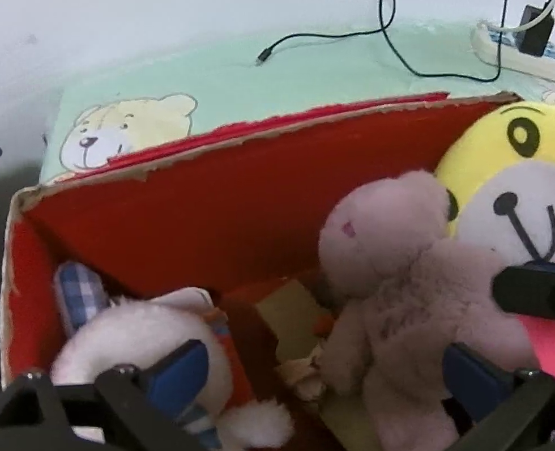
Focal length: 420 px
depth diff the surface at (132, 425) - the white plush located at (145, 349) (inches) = -3
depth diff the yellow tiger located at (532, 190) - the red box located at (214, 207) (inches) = -2
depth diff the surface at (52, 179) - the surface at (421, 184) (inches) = 7
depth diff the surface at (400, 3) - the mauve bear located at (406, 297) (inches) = 16
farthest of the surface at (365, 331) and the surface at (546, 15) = surface at (546, 15)
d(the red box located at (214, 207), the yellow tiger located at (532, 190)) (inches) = 6
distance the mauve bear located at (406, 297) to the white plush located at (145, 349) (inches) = 4
